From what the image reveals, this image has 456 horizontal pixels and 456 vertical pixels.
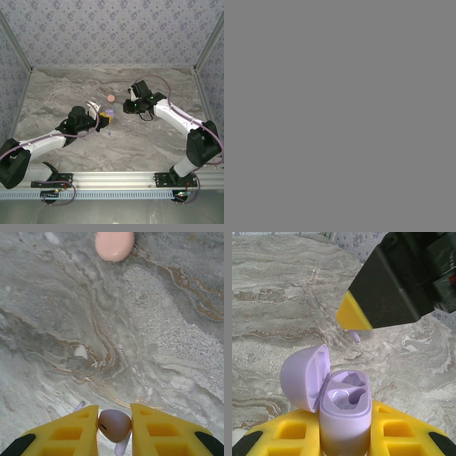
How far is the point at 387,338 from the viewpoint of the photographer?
415mm

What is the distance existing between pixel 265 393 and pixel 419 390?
0.889 feet

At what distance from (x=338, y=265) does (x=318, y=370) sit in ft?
1.794

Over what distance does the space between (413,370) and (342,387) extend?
0.339 m

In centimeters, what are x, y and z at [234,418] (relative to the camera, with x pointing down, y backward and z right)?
(8.4, -20.3, -12.5)

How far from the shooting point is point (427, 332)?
1.645ft

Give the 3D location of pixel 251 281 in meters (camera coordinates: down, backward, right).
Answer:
(-0.125, -0.360, -0.185)

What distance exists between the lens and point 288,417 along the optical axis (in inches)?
2.65

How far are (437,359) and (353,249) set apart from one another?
1.761ft

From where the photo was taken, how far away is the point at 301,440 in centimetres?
5.6

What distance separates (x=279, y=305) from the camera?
34.8 cm

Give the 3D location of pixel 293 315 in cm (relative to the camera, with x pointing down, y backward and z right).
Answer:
(-5.4, -34.5, -9.5)

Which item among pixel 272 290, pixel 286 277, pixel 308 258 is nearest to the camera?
pixel 272 290

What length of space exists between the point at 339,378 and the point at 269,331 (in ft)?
0.834

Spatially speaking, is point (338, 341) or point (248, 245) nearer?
point (338, 341)

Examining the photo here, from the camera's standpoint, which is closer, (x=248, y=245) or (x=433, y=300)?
(x=433, y=300)

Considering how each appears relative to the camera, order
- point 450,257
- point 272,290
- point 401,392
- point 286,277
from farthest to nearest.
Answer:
point 286,277
point 272,290
point 401,392
point 450,257

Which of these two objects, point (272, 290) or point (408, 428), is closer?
point (408, 428)

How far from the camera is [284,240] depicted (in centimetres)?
52.7

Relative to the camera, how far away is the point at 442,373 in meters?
0.410

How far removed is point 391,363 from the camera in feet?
1.196

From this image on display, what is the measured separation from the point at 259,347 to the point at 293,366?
236mm

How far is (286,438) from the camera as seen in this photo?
67 millimetres
